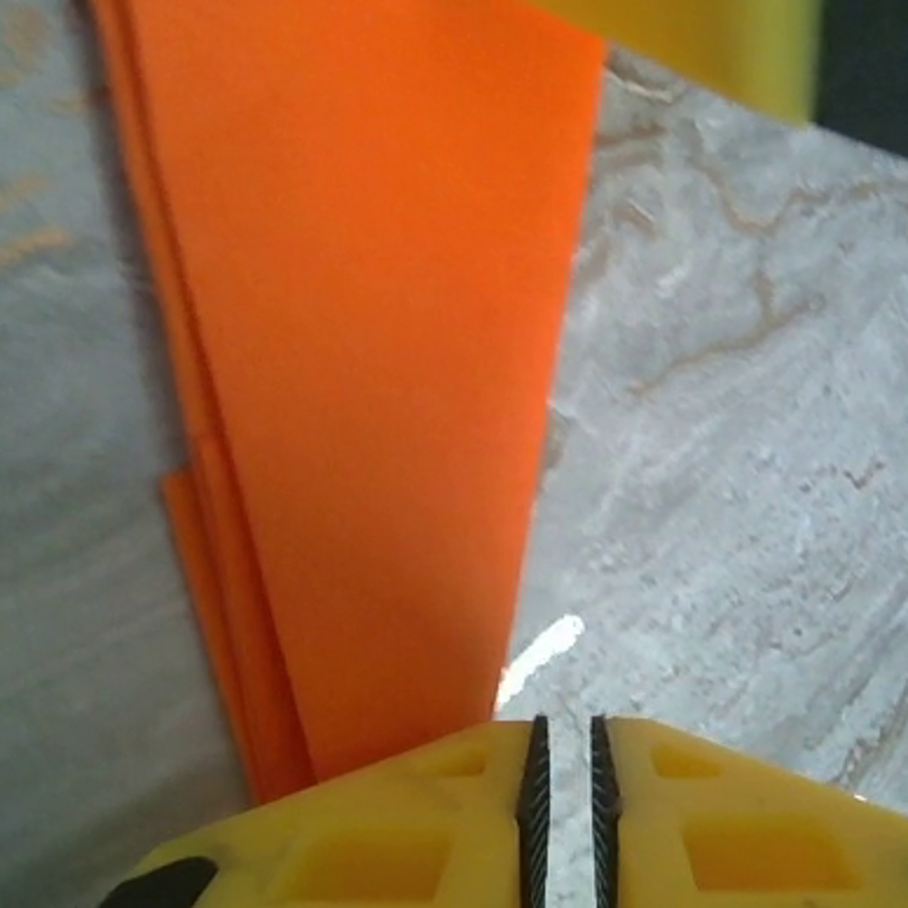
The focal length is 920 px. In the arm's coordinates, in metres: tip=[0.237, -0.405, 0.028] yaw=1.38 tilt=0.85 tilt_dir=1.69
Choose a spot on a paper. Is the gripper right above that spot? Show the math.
Paper: pixel (359, 331)
Going straight down, the gripper lands at: (484, 723)
Offset right in the image ≈ -0.015 m
Offset up in the image ≈ 0.045 m
Image right, in the arm's axes = (cos(yaw), sin(yaw)) = (cos(1.38), sin(1.38)) = (0.190, 0.982)
Image up, in the arm's axes = (-sin(yaw), cos(yaw)) = (-0.982, 0.190)
Move = offset right * image right + offset up * image up = -0.015 * (0.190, 0.982) + 0.045 * (-0.982, 0.190) = (-0.047, -0.006) m
New position = tip + move = (0.237, -0.405) + (-0.047, -0.006) = (0.190, -0.411) m
Length of the move = sqrt((-0.047)^2 + (-0.006)^2) = 0.047 m
Lined up (within 0.02 m)? 0.047 >= 0.02, so no
